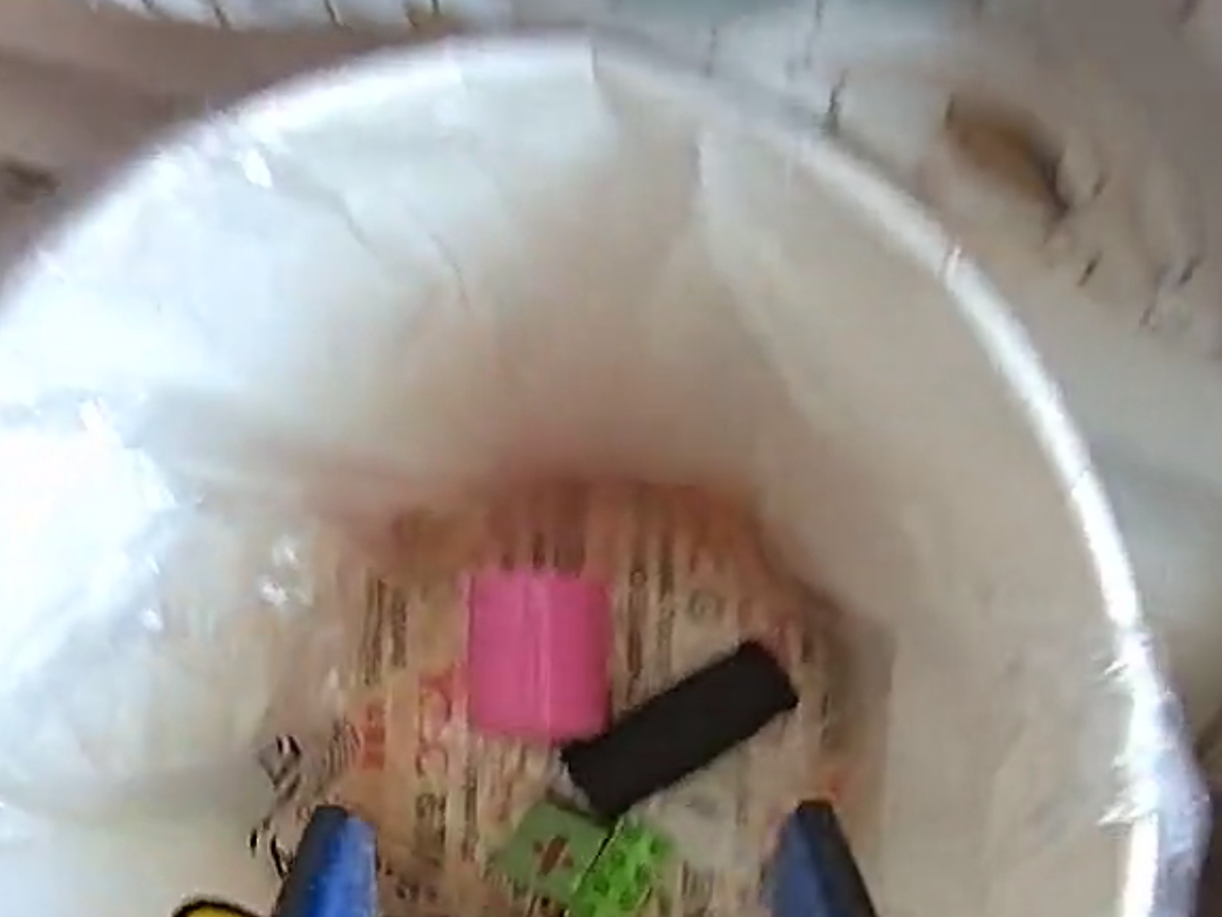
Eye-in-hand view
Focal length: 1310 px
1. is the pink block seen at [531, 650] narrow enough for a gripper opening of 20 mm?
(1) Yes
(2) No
(2)
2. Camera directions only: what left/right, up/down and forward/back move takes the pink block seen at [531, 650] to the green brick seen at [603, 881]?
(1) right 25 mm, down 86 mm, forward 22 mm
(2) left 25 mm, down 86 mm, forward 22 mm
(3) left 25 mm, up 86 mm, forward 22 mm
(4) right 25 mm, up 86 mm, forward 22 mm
(1)
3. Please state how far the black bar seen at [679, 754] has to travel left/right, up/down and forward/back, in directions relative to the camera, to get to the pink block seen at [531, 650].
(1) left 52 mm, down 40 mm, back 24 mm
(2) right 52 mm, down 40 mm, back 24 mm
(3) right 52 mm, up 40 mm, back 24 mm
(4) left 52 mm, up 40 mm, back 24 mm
(4)
